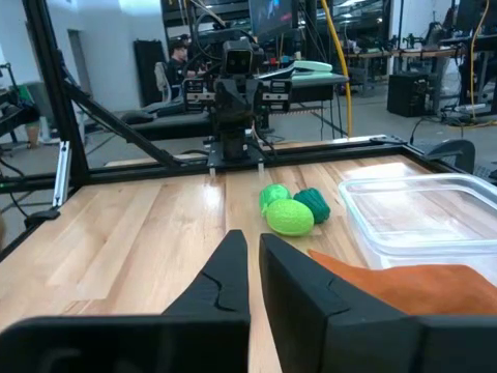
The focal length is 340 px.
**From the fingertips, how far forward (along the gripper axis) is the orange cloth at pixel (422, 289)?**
Roughly 123 millimeters

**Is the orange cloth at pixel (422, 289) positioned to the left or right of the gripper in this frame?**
Right

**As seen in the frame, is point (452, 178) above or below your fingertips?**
Above

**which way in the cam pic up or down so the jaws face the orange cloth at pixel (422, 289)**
Down

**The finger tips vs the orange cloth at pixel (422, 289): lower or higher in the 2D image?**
Higher

